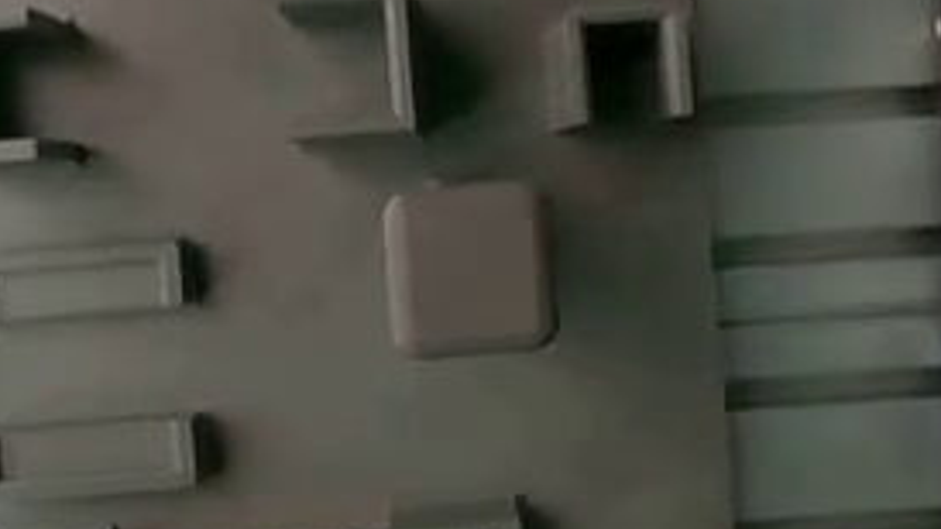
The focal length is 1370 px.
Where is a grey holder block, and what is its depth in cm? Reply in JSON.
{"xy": [619, 66], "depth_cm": 36.2}
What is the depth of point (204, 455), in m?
0.368
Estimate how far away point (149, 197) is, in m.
0.371
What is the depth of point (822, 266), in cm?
38.3
